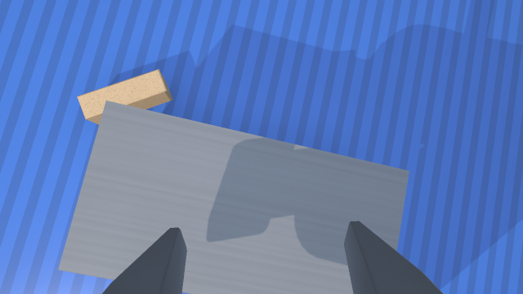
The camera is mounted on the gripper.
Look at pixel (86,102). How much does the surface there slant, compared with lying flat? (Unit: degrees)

0 degrees

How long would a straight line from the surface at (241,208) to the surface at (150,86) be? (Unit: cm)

11.3 cm

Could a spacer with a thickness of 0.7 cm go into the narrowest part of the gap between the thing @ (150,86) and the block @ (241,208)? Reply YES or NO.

YES

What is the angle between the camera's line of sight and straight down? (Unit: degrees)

9 degrees

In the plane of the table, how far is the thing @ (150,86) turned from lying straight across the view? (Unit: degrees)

22 degrees

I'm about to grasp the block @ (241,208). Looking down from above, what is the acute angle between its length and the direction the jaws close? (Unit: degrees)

14 degrees

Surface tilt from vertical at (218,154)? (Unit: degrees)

90 degrees

